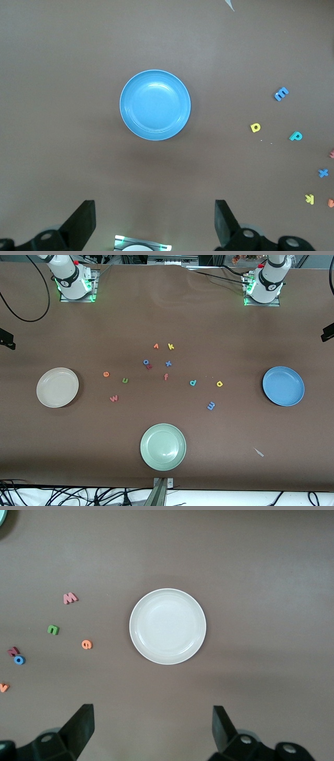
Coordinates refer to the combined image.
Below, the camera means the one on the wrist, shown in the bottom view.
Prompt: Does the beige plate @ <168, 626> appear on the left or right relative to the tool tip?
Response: From what I can see, right.

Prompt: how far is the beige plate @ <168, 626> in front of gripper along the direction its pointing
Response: About 385 millimetres along the axis.

